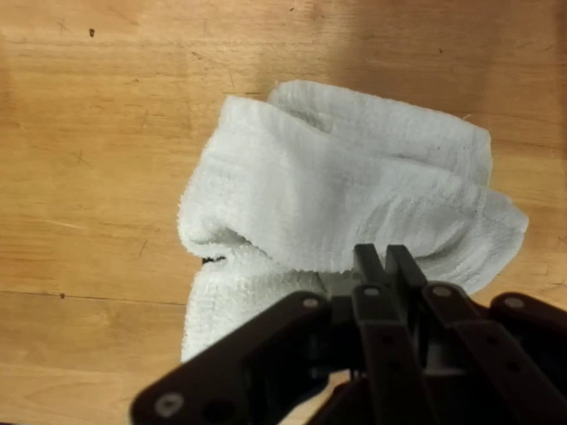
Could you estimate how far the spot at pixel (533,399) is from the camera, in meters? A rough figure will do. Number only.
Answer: 0.07
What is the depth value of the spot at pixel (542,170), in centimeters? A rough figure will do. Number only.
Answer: 33
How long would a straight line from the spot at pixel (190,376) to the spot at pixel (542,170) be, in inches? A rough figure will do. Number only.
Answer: 13
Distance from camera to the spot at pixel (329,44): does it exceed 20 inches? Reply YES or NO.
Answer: NO
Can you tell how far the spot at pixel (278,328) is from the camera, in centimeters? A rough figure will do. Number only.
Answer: 10
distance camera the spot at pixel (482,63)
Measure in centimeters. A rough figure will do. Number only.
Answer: 31
